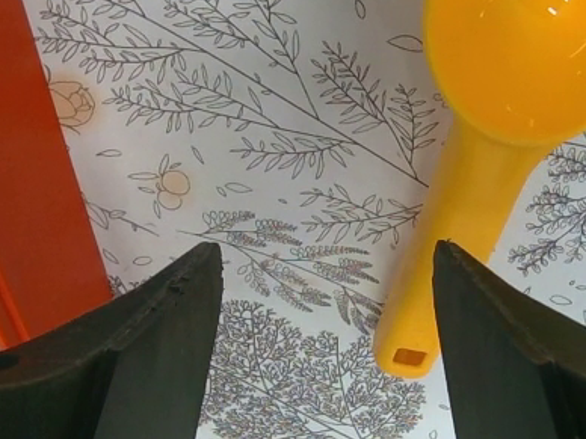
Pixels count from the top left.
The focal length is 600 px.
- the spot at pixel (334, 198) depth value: 209 millimetres
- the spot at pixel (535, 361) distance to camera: 76 millimetres
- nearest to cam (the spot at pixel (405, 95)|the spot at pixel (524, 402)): the spot at pixel (524, 402)
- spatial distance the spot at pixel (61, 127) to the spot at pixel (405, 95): 115 millimetres
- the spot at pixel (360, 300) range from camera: 232 millimetres
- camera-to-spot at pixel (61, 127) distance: 203 millimetres
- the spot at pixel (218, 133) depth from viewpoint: 200 millimetres
